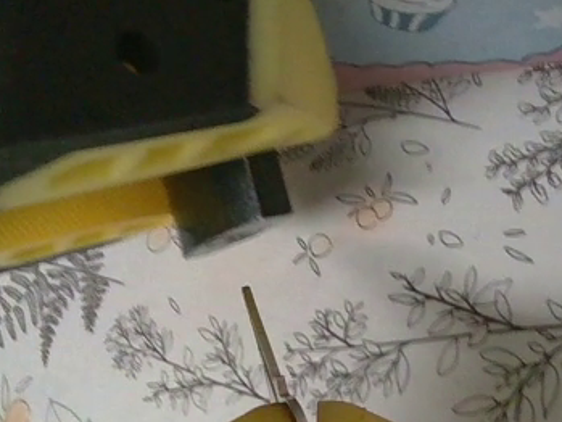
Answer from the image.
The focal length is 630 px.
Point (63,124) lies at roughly 7.0 cm from the camera.
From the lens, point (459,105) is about 13.8 cm away.
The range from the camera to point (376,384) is 12.7 cm.
